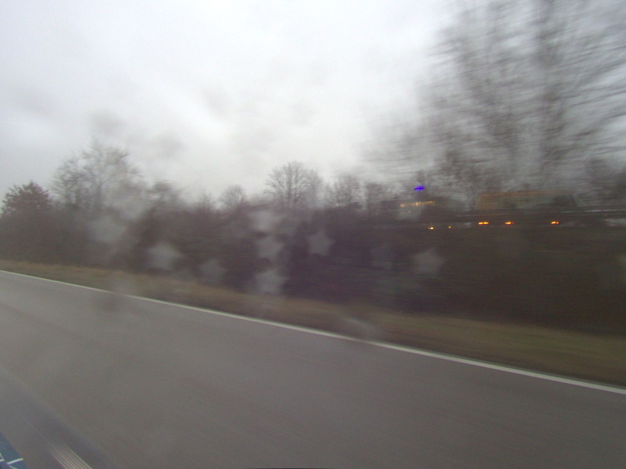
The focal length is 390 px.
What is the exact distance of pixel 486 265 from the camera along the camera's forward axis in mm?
10455

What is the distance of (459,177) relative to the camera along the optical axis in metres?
11.1

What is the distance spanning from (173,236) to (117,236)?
23.6ft

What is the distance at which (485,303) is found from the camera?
9290mm

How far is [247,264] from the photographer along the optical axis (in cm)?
1404

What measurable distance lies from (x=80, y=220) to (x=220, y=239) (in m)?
16.3

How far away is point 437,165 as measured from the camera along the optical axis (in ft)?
38.8

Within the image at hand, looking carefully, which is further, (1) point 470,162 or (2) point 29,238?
(2) point 29,238

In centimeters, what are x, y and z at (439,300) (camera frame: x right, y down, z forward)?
(331, 169, 1042)

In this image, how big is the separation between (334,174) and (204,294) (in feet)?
31.1

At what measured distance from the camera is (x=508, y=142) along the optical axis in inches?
393

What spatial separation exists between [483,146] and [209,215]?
44.3 ft

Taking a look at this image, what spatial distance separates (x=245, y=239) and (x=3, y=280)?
949 centimetres

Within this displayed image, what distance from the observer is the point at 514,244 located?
33.4 ft

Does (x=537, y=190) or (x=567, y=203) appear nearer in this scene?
(x=537, y=190)

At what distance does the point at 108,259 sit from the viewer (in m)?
21.0

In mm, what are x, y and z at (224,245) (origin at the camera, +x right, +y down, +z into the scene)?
(-3563, 441, 15452)

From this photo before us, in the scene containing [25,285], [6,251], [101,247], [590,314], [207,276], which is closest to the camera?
[590,314]

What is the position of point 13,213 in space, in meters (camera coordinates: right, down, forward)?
(-28.48, -1.97, 35.65)

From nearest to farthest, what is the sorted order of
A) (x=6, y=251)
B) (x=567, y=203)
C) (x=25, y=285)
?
(x=567, y=203)
(x=25, y=285)
(x=6, y=251)

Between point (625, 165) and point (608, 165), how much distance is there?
1.28m

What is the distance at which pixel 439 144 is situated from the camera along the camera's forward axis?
10963mm

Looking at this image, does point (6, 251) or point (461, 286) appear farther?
point (6, 251)
